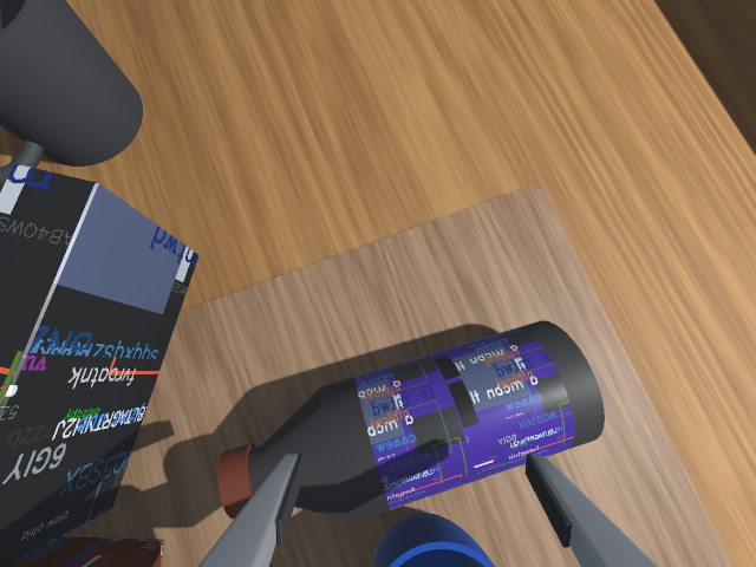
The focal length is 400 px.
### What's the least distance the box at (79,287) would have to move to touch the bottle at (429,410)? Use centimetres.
6

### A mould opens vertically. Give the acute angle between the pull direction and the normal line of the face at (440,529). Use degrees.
88

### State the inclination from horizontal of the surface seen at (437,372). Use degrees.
46

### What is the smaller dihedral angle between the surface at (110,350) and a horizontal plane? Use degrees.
90

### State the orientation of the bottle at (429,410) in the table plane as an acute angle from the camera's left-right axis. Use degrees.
16

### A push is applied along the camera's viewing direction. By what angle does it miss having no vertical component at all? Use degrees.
77

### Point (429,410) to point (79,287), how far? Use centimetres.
15

